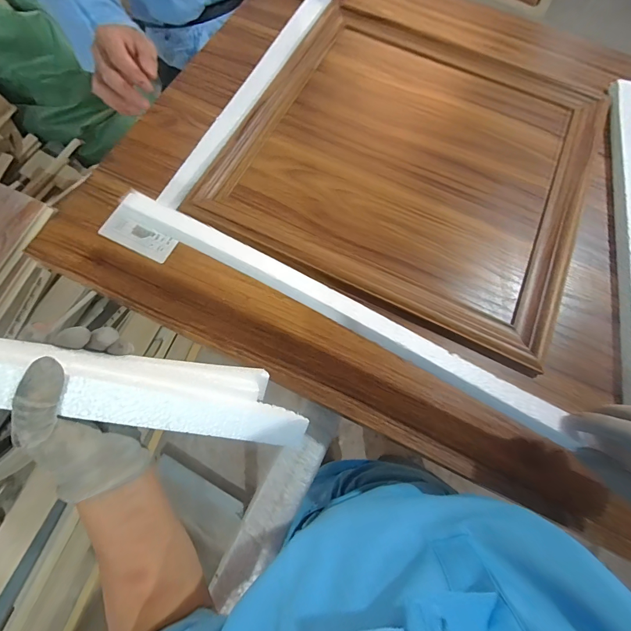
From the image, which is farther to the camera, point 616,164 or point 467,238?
point 616,164

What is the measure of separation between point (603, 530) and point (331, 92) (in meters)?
0.710

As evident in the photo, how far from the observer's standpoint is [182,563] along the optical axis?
0.308 m

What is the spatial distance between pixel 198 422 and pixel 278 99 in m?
0.520

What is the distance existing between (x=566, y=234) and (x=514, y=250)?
77 mm

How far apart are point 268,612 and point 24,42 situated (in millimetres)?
1753

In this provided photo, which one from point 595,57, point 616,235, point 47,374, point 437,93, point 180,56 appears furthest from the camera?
point 180,56

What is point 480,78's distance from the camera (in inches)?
23.27

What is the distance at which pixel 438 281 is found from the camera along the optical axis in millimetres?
463

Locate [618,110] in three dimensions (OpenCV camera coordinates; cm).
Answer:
(51.6, -35.1, 57.1)

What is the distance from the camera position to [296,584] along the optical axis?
245 mm

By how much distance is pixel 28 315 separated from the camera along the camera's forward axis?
102.5cm

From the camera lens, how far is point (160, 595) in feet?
0.941

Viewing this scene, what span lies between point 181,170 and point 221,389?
0.335 m

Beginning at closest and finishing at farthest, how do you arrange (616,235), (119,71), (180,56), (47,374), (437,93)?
1. (47,374)
2. (119,71)
3. (616,235)
4. (437,93)
5. (180,56)

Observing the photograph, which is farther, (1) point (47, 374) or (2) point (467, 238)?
(2) point (467, 238)

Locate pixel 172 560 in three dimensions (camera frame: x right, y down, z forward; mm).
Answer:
(-131, 224, 299)

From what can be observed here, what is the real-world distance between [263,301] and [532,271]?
0.374 metres

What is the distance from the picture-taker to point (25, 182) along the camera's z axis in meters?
1.208

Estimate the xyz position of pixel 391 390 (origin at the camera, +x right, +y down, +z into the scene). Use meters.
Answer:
(0.093, 0.092, 0.408)

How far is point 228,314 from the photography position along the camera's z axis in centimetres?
42.3

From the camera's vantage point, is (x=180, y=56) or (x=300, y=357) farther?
(x=180, y=56)

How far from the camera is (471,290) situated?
460 mm
